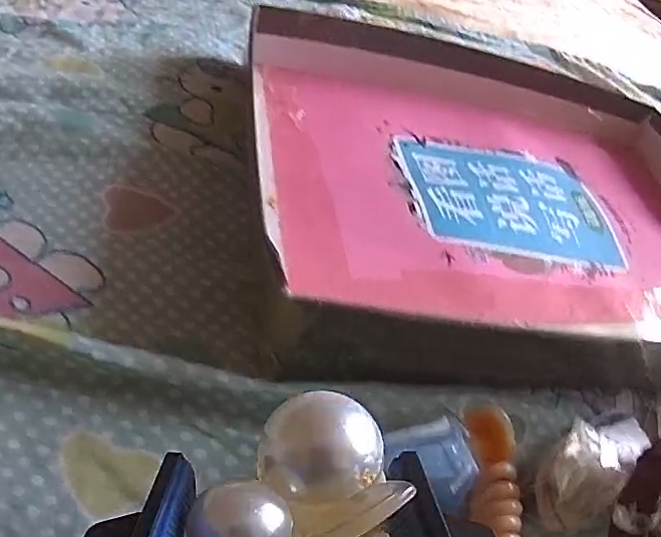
**Question:** What's the distance between pixel [407, 253] and pixel [115, 311]?
A. 4.1 cm
B. 7.1 cm
C. 12.2 cm
**Answer:** C. 12.2 cm

**Question:** What's the as-the-crow-flies distance from pixel [163, 363] to pixel [568, 192]?
A. 17.2 cm
B. 37.1 cm
C. 25.3 cm
**Answer:** C. 25.3 cm

**Question:** Could you estimate how much farther pixel [568, 192] is from the camera than pixel [115, 311]?
A. 5.9 cm
B. 60.2 cm
C. 27.8 cm
D. 12.8 cm
**Answer:** D. 12.8 cm

**Question:** Looking at this photo, what's the depth of pixel [391, 220]?
A. 27.3 cm
B. 52.7 cm
**Answer:** A. 27.3 cm

**Question:** What's farther from the viewpoint: pixel [407, 253] or pixel [163, 363]?
A. pixel [163, 363]
B. pixel [407, 253]
**Answer:** B. pixel [407, 253]

**Question:** Depth reading at pixel [599, 267]?
A. 29.8 cm
B. 99.8 cm
C. 54.5 cm
**Answer:** A. 29.8 cm

**Question:** Depth estimate for pixel [361, 346], please.
A. 19.1 cm
B. 27.6 cm
**Answer:** A. 19.1 cm

